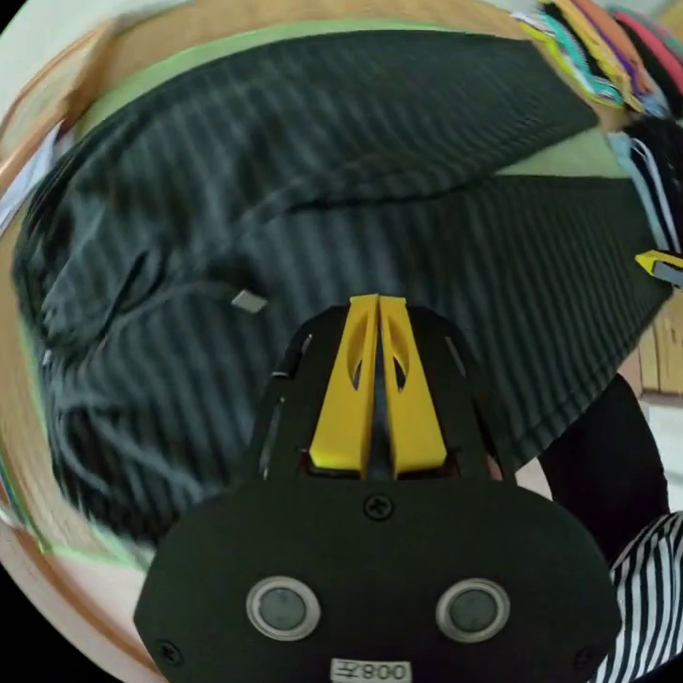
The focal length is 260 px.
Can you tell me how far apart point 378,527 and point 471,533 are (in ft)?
0.064

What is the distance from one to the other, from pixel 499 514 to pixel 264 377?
0.154m

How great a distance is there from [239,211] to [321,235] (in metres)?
0.058

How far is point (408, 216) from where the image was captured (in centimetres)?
16.5

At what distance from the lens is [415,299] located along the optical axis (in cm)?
16.8

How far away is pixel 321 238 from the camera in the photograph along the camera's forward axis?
0.160 m

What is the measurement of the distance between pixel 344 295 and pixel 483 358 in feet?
0.391

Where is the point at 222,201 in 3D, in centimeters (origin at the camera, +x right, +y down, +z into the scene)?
(-8.4, -9.2, 15.5)

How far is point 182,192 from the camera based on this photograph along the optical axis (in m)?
0.160

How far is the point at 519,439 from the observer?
185 millimetres

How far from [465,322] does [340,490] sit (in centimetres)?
16.3

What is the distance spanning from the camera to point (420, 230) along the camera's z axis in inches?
6.58

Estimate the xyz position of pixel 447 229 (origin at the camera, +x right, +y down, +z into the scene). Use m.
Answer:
(0.077, -0.082, 0.172)

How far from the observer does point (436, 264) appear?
0.171 m

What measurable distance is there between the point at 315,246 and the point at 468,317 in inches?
4.79

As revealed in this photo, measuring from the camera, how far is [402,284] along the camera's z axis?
165 mm

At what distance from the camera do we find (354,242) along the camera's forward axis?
161mm

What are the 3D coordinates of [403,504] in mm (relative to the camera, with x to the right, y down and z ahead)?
(12, 36, 51)
